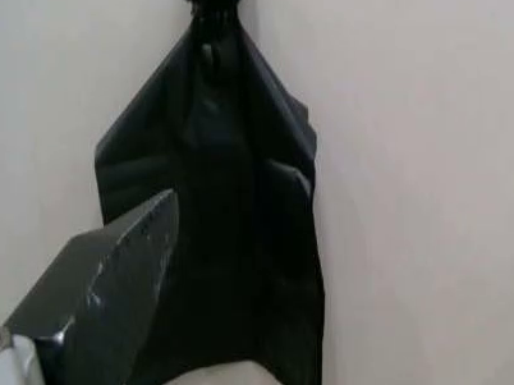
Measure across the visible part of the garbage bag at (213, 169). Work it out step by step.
Real size ≈ 24.9 cm
Edges: (96, 177), (313, 164)
Size in pixels = √((313 - 96)² + (177 - 164)²) = 217 px
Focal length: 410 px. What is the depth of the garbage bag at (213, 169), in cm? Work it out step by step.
Depth = focal length · real size / size in pixels = 410 · 24.9 / 217 = 47.0 cm
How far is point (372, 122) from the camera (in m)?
0.521
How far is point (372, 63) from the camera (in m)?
0.507
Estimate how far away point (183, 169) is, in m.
0.515
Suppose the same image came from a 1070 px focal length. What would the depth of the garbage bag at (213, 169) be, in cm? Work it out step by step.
Depth = focal length · real size / size in pixels = 1070 · 24.9 / 217 = 122.8 cm
